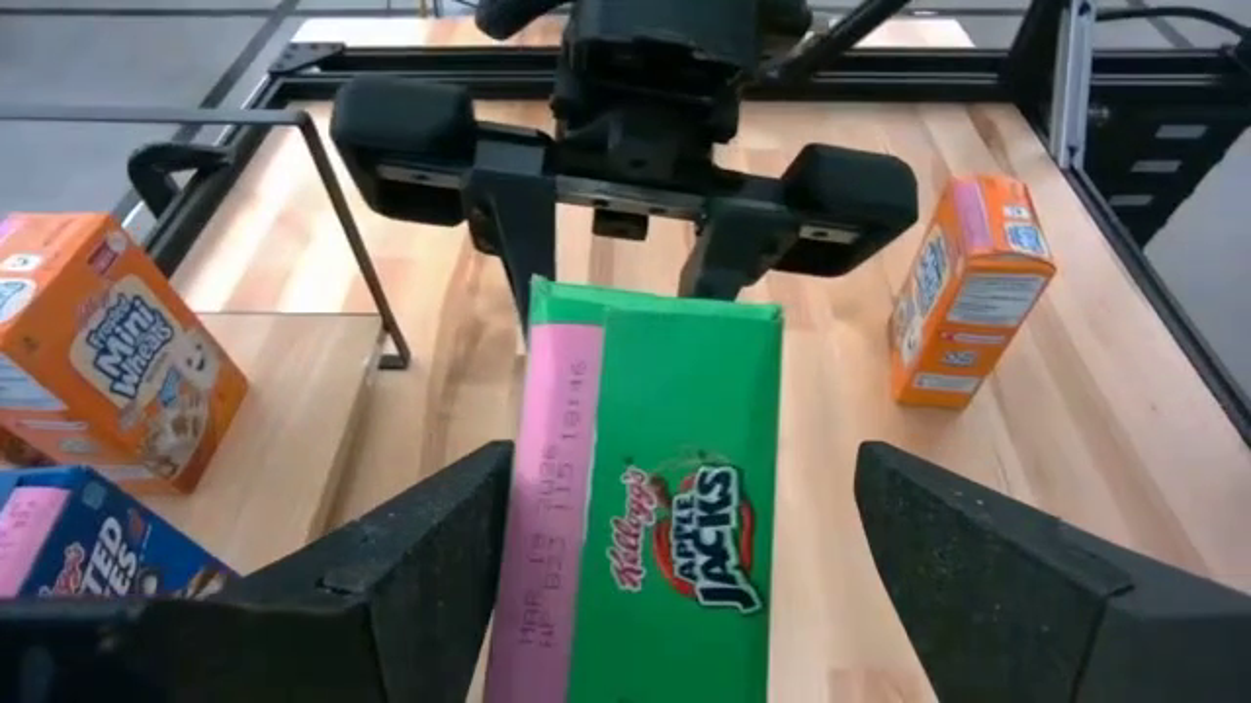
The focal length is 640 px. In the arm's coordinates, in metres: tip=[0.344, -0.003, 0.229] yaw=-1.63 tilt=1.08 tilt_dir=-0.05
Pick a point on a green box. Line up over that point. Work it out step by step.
Green box: pixel (646, 510)
Going straight down, the gripper lands at: (689, 467)
Offset right in the picture ≈ -0.008 m
Offset up in the picture ≈ -0.018 m
Picture right, in the arm's axes = (cos(yaw), sin(yaw)) = (cos(-1.63), sin(-1.63)) = (-0.059, -0.998)
Picture up, in the arm's axes = (-sin(yaw), cos(yaw)) = (0.998, -0.059)
Move = offset right × picture right + offset up × picture up = -0.008 × (-0.059, -0.998) + (-0.018) × (0.998, -0.059) = (-0.017, 0.009) m
Target = tip + move = (0.344, -0.003) + (-0.017, 0.009) = (0.327, 0.006) m
Length of the move = √((-0.017)² + 0.009²) = 0.019 m
Already lined up (within 0.02 m)? 0.019 < 0.02, so yes
